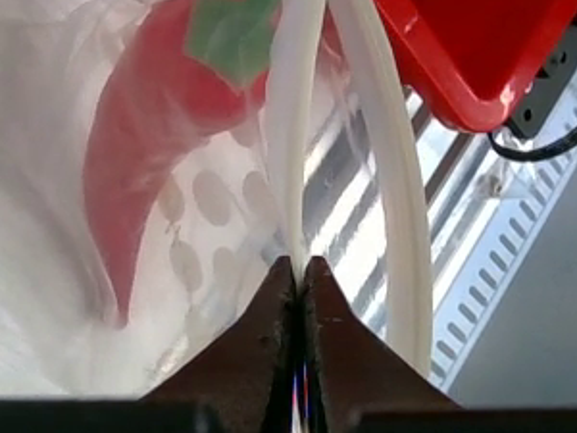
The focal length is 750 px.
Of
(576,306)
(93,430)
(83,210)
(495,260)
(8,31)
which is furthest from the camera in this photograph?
(576,306)

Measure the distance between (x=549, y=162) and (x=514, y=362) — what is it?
0.116 m

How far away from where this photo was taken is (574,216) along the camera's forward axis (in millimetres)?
439

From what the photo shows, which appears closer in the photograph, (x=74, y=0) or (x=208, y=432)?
(x=208, y=432)

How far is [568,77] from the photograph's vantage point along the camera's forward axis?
0.404 metres

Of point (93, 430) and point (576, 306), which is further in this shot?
point (576, 306)

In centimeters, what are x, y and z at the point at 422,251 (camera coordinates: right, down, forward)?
(2.7, 0.7, 15.1)

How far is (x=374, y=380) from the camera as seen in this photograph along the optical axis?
0.292 feet

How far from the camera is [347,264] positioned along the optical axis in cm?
34.9

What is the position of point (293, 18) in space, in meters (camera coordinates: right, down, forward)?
(0.001, -0.036, 0.136)

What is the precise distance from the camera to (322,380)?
89mm

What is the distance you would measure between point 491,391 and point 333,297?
33.0 cm

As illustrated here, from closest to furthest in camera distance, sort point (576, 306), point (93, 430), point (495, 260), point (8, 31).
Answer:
point (93, 430), point (8, 31), point (495, 260), point (576, 306)

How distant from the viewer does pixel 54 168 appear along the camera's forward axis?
0.268 m

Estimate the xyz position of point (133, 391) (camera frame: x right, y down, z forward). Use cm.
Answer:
(-6.1, 6.9, 30.0)

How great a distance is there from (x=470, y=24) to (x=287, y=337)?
0.770 ft

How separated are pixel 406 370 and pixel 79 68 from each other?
0.208 metres

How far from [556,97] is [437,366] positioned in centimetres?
15.8

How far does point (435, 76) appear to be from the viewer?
255 mm

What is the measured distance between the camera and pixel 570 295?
1.475ft

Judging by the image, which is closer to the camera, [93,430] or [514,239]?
[93,430]

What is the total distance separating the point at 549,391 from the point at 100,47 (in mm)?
336

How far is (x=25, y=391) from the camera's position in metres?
0.277
